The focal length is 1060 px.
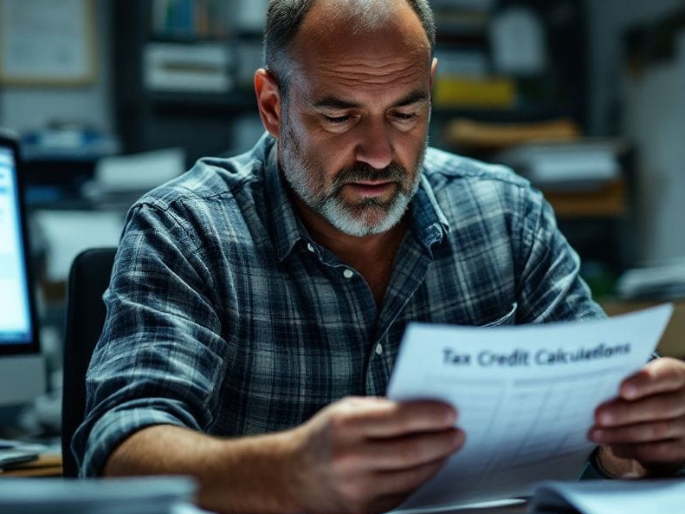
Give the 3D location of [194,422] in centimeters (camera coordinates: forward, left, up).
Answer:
(100, 14, -16)

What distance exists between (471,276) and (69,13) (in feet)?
7.97

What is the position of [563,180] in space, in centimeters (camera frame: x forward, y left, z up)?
(313, -66, 23)

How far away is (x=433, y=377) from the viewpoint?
73 centimetres

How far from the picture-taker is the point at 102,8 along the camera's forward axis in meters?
3.49

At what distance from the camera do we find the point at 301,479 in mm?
790

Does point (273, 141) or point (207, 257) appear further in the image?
point (273, 141)

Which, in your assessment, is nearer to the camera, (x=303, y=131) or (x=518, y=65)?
(x=303, y=131)

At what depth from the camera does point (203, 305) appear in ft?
3.84

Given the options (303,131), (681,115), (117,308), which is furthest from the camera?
(681,115)

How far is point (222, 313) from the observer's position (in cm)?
125

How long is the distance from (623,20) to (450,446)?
3112 mm

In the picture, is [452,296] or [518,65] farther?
[518,65]

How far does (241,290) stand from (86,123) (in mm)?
2319

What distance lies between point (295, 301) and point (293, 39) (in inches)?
12.7

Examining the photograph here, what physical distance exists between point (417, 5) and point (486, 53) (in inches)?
90.9

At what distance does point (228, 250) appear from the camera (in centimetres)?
127

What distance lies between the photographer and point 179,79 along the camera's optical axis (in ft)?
10.5

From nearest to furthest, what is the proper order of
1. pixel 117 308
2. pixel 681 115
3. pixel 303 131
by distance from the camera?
pixel 117 308, pixel 303 131, pixel 681 115

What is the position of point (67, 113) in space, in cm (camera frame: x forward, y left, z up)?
(343, 89, 47)

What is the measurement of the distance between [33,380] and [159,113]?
190 centimetres

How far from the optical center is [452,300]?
138 centimetres

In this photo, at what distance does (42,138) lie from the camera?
299 cm
